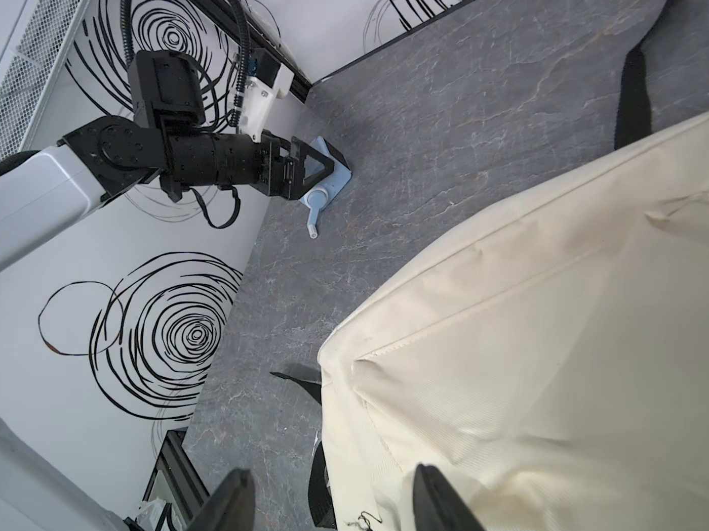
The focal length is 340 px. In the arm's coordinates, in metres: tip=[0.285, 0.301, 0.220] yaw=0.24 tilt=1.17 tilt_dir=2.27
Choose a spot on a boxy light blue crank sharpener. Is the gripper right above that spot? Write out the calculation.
Boxy light blue crank sharpener: at (337, 175)
Where the gripper would land: (563, 490)
Offset right in the picture ≈ -0.175 m
Offset up in the picture ≈ 0.370 m
Picture right, in the arm's axes = (cos(yaw), sin(yaw)) = (cos(0.24), sin(0.24)) = (0.971, 0.238)
Picture up, in the arm's axes = (-sin(yaw), cos(yaw)) = (-0.238, 0.971)
Move = offset right × picture right + offset up × picture up = -0.175 × (0.971, 0.238) + 0.370 × (-0.238, 0.971) = (-0.258, 0.318) m
Goal = tip + move = (0.285, 0.301) + (-0.258, 0.318) = (0.027, 0.619) m
Length of the move = √((-0.258)² + 0.318²) = 0.409 m
Lined up (within 0.02 m)? 0.409 ≥ 0.02, so no
